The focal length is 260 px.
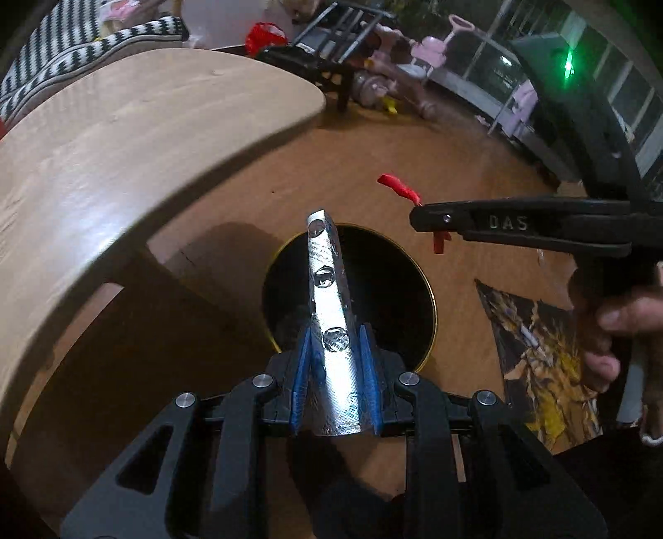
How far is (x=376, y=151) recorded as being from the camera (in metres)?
1.017

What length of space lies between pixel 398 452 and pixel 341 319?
0.534 meters

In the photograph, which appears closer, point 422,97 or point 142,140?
point 142,140

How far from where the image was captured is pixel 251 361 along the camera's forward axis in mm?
485

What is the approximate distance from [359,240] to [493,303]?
2.094 ft

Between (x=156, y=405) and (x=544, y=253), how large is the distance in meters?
1.754

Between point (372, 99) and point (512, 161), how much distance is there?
1.528m

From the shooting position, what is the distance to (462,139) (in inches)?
59.48

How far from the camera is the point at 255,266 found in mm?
597

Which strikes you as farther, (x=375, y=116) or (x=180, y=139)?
(x=375, y=116)

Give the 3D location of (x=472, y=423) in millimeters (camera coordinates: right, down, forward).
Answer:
(42, 46, 58)

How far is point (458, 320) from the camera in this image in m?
0.674

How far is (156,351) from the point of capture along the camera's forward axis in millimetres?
428

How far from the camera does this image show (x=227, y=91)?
17.7 cm

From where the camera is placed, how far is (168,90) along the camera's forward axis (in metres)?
0.166

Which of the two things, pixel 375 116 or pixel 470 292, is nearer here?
pixel 470 292

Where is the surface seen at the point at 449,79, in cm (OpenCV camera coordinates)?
(136.9, -220.9, 212.9)
